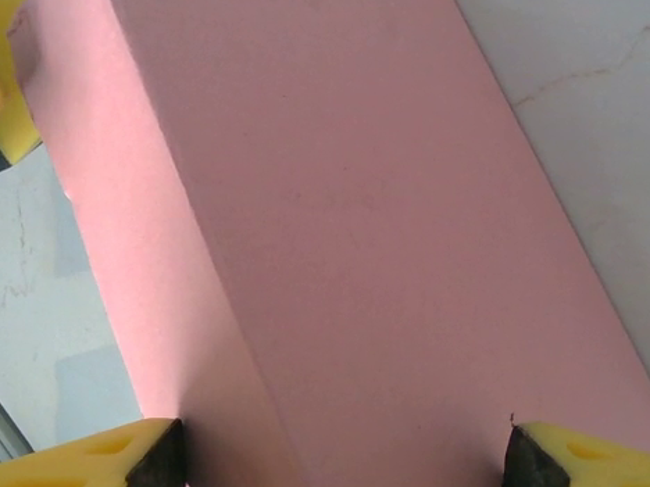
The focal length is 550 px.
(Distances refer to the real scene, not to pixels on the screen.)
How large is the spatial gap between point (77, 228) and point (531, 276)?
307mm

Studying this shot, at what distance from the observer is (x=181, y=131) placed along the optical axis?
0.082 meters

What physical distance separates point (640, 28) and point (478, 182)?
54 millimetres

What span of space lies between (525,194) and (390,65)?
0.046m

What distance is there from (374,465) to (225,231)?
0.040m

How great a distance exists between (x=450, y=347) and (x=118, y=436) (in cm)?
5.6

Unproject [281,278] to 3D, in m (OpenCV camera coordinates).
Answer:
(-0.006, 0.005, 0.081)

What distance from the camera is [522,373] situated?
0.340 feet

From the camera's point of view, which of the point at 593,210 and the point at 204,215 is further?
the point at 593,210

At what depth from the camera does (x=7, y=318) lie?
18.90 inches

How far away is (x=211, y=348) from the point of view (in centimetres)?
8.0

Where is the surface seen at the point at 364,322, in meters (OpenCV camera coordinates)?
(0.006, 0.013, 0.087)

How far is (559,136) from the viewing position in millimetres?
141

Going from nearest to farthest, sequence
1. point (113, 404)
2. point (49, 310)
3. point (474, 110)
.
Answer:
point (474, 110) < point (113, 404) < point (49, 310)

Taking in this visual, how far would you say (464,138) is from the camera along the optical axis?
0.414ft

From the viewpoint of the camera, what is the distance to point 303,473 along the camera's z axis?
71mm

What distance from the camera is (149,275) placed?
0.090 metres

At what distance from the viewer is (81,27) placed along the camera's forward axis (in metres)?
0.092

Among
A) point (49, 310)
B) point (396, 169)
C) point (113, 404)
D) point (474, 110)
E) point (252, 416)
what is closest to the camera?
point (252, 416)

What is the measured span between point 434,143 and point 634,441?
0.080 m

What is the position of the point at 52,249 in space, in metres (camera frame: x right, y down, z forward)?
(-0.190, 0.004, 0.383)

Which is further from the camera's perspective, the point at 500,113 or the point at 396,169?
the point at 500,113
